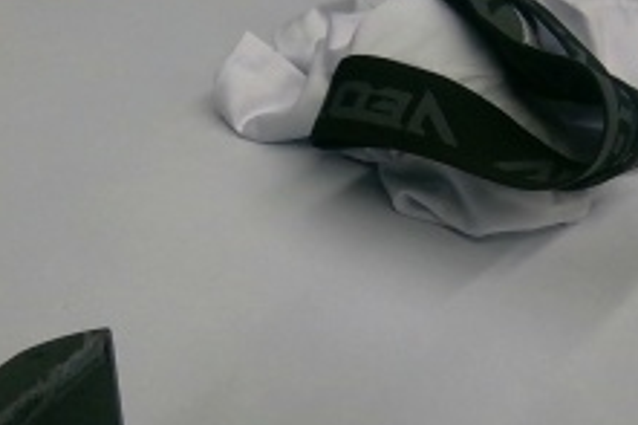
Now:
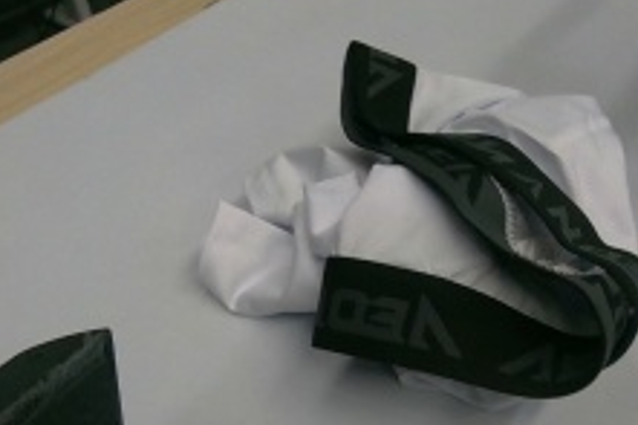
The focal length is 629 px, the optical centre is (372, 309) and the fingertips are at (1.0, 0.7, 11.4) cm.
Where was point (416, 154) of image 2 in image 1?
out of view
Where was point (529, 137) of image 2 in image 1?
out of view
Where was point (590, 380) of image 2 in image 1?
[585, 183]
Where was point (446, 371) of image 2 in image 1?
[438, 155]
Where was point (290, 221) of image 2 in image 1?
[310, 61]
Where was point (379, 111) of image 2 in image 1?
out of view
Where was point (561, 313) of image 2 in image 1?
[567, 143]
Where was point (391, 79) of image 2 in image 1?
out of view
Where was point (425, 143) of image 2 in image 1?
out of view
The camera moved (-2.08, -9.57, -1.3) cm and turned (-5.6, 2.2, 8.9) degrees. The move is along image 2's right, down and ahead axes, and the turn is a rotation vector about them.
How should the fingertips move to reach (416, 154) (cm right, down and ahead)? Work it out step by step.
In image 1: out of view, so can't triangulate
Depth by eye ~ 24.9 cm
Right of the camera = (x - centre x) * depth / focal length = (416 - 372) * 24.9 / 629 = 1.7 cm
Down from the camera = (y - centre y) * depth / focal length = (154 - 309) * 24.9 / 629 = -6.1 cm
Offset = (right, down, depth) - fingertips = (1.7, -6.1, 24.9) - (1.0, 0.7, 11.4) = (0.7, -6.8, 13.5) cm
Between the fingers? no
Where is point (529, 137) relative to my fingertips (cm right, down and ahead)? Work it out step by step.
In image 1: out of view, so can't triangulate
Depth by eye ~ 26.9 cm
Right of the camera = (x - centre x) * depth / focal length = (529 - 372) * 26.9 / 629 = 6.7 cm
Down from the camera = (y - centre y) * depth / focal length = (137 - 309) * 26.9 / 629 = -7.4 cm
Offset = (right, down, depth) - fingertips = (6.7, -7.4, 26.9) - (1.0, 0.7, 11.4) = (5.7, -8.1, 15.5) cm
Between the fingers? no
